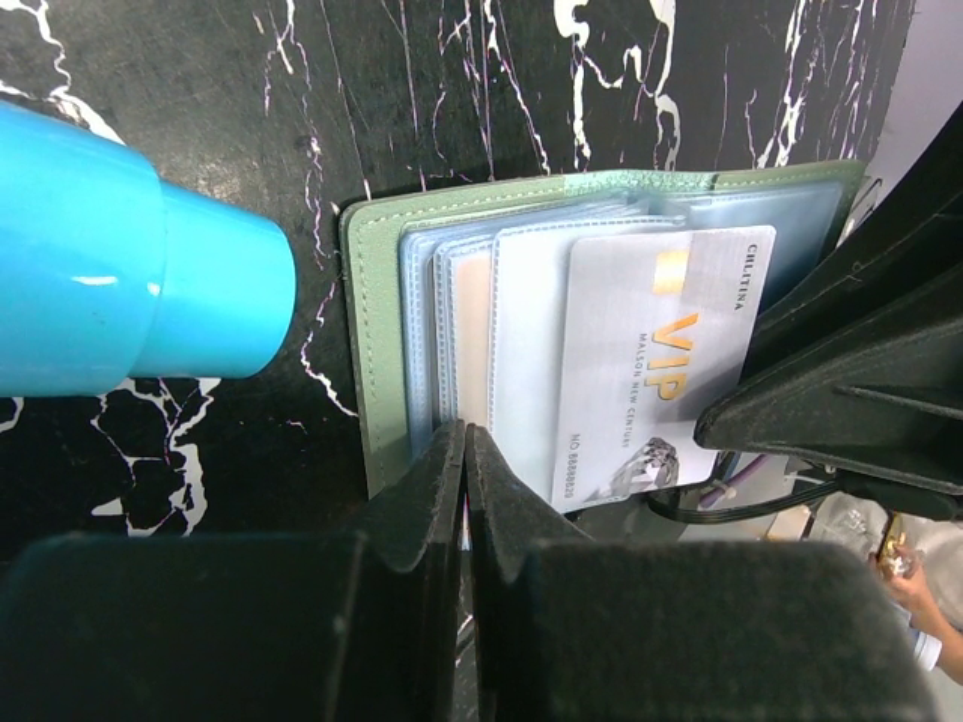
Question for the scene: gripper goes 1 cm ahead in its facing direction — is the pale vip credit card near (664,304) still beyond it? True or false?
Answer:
True.
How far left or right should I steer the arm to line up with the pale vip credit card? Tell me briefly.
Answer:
Close to 5.1 cm to the right.
